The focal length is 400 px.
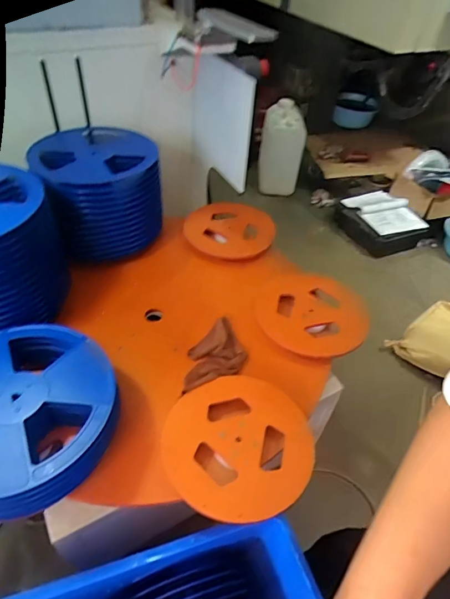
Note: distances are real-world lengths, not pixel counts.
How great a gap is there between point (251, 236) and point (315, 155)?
163.0 centimetres

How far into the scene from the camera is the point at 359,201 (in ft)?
6.99

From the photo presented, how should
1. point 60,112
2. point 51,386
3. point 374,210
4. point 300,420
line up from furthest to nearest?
point 374,210 > point 60,112 > point 300,420 > point 51,386

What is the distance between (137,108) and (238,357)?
936 mm

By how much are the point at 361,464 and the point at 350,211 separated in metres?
1.35

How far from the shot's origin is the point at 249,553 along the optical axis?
841mm

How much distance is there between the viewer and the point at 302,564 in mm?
748

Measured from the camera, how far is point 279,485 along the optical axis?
2.240 ft

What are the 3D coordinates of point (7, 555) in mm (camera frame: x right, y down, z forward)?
(-544, 641, 1003)

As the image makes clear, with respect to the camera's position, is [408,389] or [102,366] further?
[408,389]

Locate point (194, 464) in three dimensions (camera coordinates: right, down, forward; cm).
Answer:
(-5.3, 29.0, 70.4)

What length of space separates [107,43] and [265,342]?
0.98 meters

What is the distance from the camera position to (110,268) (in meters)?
1.13

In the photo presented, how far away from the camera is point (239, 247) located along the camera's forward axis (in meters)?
1.17

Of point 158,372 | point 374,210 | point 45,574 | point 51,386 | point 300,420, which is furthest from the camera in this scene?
point 374,210

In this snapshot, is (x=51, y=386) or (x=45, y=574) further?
(x=45, y=574)

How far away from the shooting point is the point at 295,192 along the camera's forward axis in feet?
8.02

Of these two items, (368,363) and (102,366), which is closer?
(102,366)

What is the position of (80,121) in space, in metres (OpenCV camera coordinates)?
(-0.432, -0.533, 1.200)

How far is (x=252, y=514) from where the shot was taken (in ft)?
2.13

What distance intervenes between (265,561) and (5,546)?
0.67 metres

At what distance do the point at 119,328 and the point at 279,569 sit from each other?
60.9 cm

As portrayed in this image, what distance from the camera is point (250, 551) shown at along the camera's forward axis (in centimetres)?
84.3
